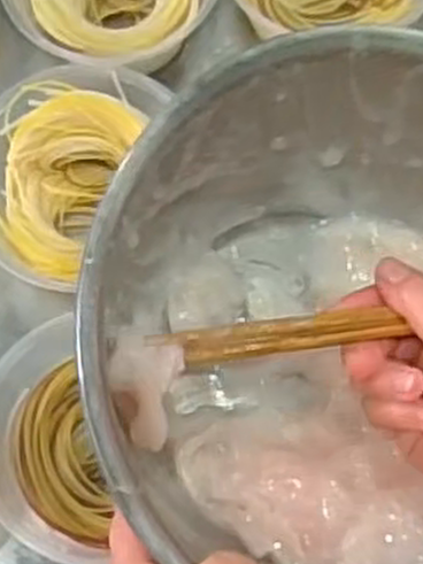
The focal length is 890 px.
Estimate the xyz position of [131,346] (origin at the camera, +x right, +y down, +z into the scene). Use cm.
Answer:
(-3.4, 2.8, 37.8)

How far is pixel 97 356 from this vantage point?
1.140 ft

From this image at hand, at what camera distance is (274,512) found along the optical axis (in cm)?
43.0

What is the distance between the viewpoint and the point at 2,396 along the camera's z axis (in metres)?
0.573

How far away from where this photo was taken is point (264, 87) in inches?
15.72

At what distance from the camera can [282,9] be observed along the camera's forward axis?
2.275 ft

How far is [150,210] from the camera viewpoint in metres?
0.413

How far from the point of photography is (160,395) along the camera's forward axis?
377 millimetres

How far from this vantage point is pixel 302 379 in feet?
1.595

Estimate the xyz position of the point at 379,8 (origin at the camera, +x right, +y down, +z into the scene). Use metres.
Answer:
(0.124, -0.199, 0.690)

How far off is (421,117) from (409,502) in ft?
0.617

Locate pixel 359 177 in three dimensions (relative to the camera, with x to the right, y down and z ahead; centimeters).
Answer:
(7.8, -5.4, 48.6)

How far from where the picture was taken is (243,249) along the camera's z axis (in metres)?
0.487
